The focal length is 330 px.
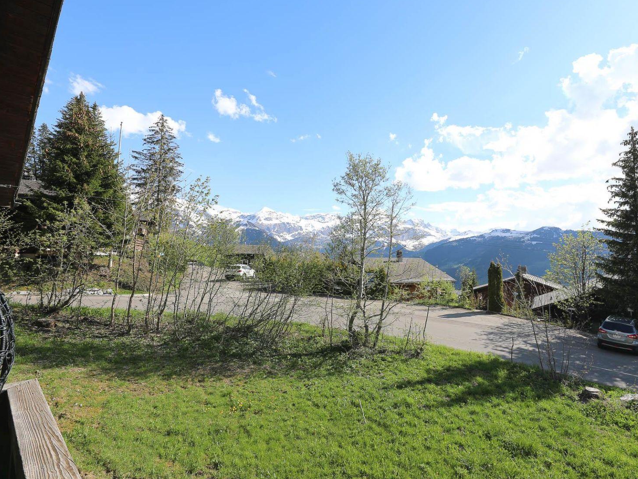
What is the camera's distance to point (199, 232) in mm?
10870

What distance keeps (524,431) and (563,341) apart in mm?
9322

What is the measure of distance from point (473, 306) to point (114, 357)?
21347 millimetres

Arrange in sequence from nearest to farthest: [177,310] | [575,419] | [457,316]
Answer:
1. [575,419]
2. [177,310]
3. [457,316]

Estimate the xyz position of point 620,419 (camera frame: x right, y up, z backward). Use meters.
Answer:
(6.16, -3.66, -6.03)

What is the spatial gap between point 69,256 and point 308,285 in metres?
7.97

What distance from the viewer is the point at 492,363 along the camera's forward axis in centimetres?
944

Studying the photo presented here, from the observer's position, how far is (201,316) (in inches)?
489

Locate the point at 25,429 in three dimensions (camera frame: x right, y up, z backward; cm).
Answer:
(-151, -100, -203)

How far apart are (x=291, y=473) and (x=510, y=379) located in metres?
6.47

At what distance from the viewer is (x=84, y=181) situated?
1995 centimetres

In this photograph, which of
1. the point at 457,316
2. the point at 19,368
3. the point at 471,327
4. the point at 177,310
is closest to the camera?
the point at 19,368

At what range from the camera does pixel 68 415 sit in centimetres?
613

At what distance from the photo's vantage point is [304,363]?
9443 millimetres

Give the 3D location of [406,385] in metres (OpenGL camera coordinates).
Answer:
(2.16, -3.45, -7.74)

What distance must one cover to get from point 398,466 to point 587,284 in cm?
2048

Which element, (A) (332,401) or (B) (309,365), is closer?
(A) (332,401)

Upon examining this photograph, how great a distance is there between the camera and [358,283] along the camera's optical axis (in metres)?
10.2

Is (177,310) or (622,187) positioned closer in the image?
(177,310)

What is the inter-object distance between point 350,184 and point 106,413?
7922mm

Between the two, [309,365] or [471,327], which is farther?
[471,327]

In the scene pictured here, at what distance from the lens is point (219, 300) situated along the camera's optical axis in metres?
16.2

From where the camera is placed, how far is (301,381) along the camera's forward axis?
8.17m
